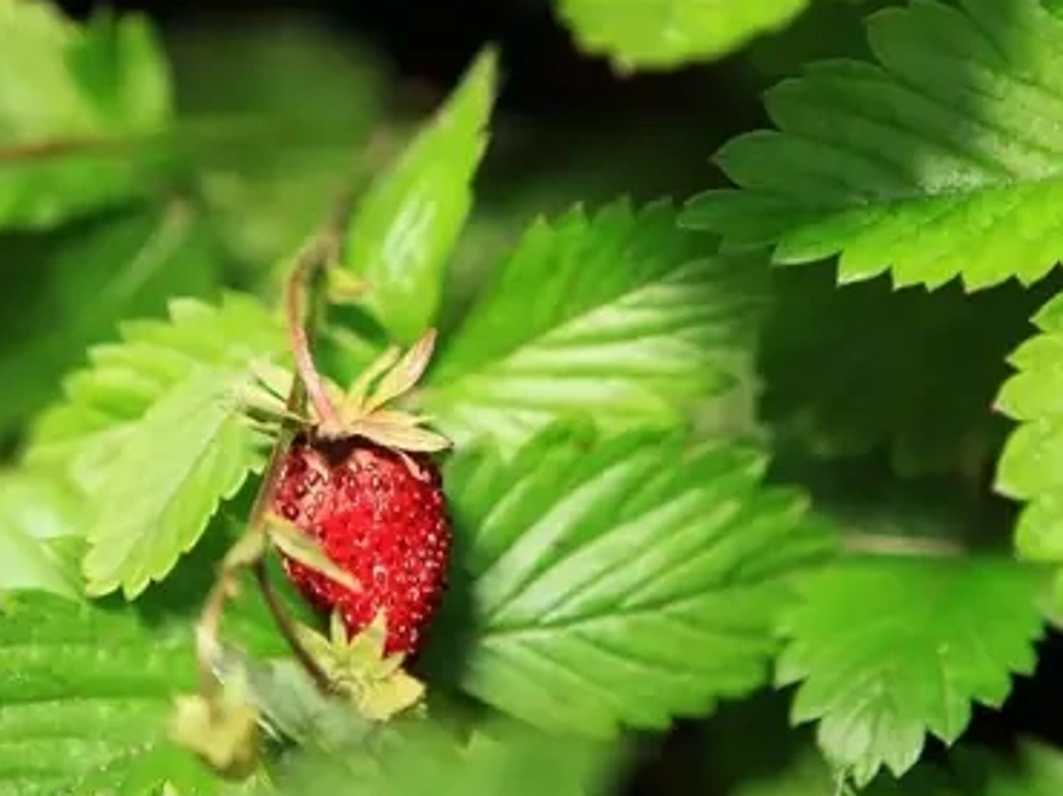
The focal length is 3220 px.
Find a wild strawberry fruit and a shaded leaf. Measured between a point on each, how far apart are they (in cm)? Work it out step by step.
Wild strawberry fruit: at (369, 501), depth: about 19.8 cm
Shaded leaf: at (621, 576), depth: about 21.6 cm
Difference across the image: about 1.7 cm
Depth difference = 21.6 - 19.8 = 1.8 cm
Distance = sqrt(difference across the image^2 + depth difference^2) = sqrt(1.7^2 + 1.8^2) = 2.5 cm
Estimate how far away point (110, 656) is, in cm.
21.0
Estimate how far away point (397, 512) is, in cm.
19.8
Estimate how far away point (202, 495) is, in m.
0.202
